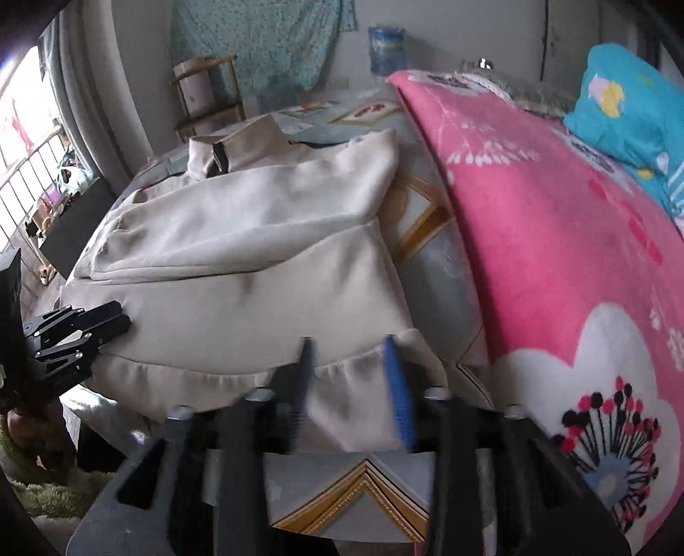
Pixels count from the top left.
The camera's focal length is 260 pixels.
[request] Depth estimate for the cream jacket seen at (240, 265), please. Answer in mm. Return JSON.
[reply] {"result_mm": 190}
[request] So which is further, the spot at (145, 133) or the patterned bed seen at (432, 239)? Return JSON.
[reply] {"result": "spot at (145, 133)"}
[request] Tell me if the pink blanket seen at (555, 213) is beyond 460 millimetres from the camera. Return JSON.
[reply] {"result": false}
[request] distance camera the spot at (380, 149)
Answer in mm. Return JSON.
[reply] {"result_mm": 263}
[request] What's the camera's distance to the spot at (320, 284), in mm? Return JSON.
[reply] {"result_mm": 172}
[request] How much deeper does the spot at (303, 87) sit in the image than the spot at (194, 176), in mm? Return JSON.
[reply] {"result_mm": 1144}
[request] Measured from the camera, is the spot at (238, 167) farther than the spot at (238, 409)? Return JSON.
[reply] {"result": true}
